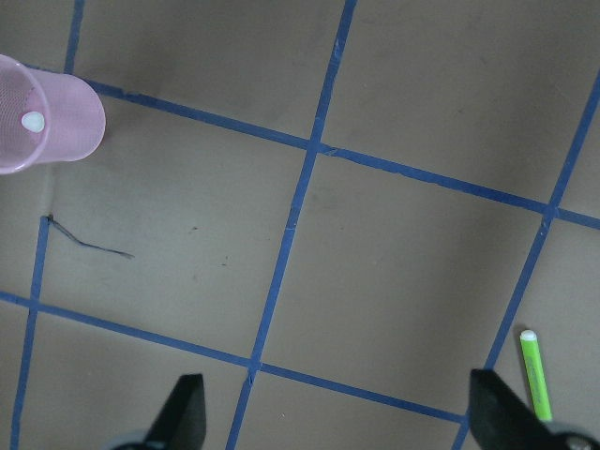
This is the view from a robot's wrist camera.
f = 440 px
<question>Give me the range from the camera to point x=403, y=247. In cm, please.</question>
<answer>Close to 43.3 centimetres.</answer>
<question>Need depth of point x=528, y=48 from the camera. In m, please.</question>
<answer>0.389 metres or so.</answer>
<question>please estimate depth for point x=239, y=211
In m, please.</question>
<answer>Estimated at 0.435 metres.</answer>
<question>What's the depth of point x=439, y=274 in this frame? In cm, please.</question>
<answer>It's about 43.7 centimetres away.</answer>
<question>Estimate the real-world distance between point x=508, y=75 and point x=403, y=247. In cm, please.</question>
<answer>approx 18.5 centimetres</answer>
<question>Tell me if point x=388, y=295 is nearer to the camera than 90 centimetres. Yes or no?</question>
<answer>yes</answer>
